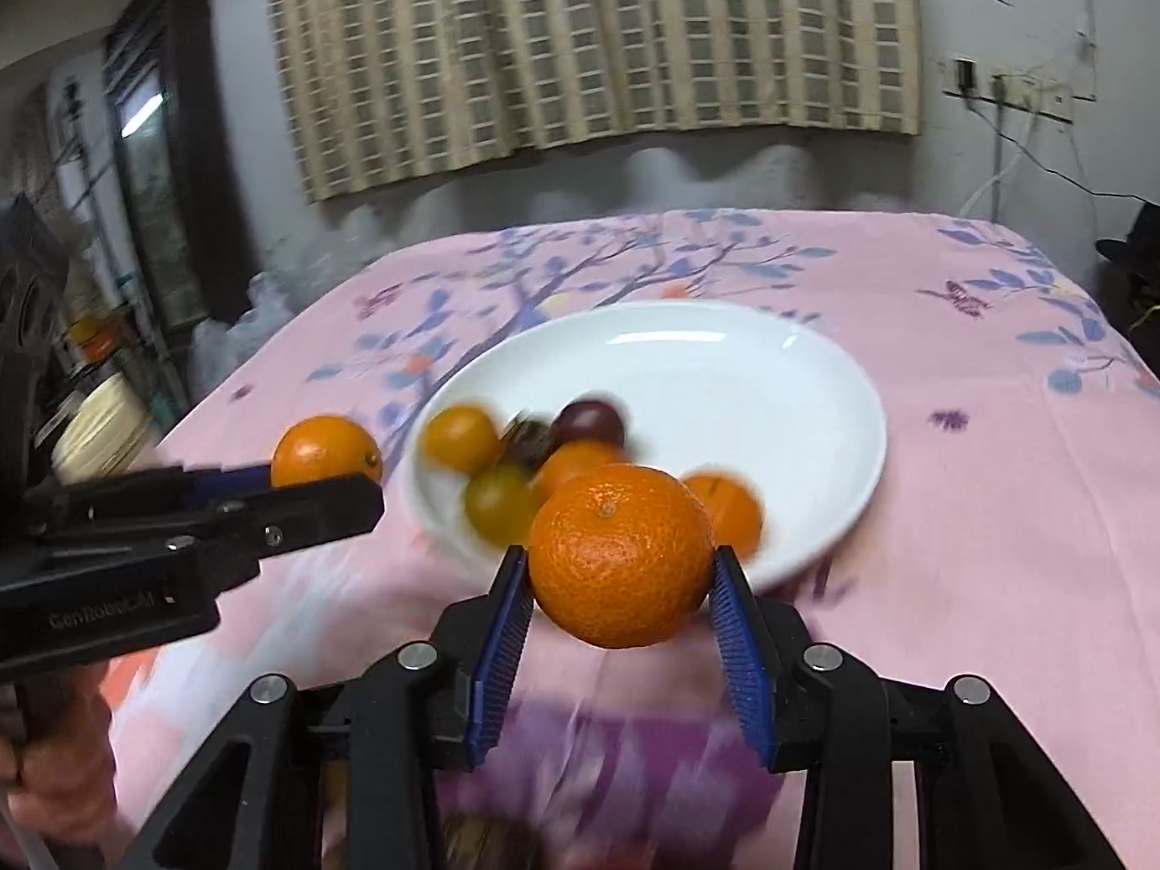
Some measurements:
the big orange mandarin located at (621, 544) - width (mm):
41
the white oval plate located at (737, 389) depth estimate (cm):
31.5
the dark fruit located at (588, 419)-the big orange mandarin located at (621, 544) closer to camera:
big orange mandarin
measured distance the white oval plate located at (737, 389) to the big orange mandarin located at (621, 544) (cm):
22.6
